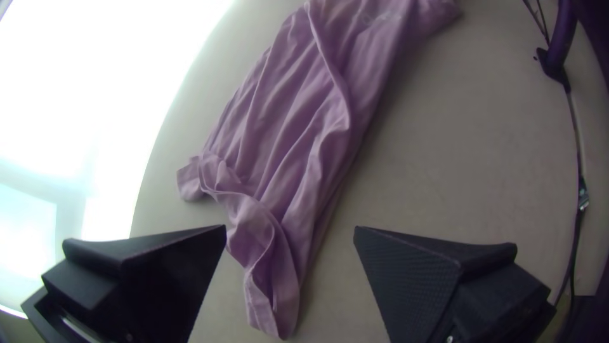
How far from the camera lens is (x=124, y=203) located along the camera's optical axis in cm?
53.9

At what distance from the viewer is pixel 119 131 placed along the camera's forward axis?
0.493 meters

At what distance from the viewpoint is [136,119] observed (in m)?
0.526

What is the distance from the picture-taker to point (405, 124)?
18.0 cm

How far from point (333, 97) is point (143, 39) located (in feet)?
2.121

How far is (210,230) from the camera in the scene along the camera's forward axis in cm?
9.0

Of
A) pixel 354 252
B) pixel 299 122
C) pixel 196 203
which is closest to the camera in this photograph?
pixel 354 252

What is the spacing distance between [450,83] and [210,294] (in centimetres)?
37.8

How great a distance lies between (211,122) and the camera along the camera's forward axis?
1.137 feet

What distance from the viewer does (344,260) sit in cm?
17.9

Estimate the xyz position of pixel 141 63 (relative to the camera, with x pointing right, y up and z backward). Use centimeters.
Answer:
(-44.5, 33.7, -48.6)

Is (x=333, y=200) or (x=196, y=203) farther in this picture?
(x=196, y=203)

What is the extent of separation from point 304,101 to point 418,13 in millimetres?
185

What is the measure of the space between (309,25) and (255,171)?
21.7 cm

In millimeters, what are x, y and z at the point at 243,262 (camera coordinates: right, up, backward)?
(-45, -85, -202)

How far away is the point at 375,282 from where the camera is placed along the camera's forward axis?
0.274 feet

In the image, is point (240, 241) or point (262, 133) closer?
point (240, 241)

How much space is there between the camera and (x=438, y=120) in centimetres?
16.3

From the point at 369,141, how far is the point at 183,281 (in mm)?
187

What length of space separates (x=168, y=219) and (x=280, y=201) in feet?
0.847

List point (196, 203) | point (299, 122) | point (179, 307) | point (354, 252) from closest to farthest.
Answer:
point (179, 307), point (354, 252), point (299, 122), point (196, 203)

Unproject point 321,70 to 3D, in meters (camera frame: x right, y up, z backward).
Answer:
(0.038, 0.121, -0.230)
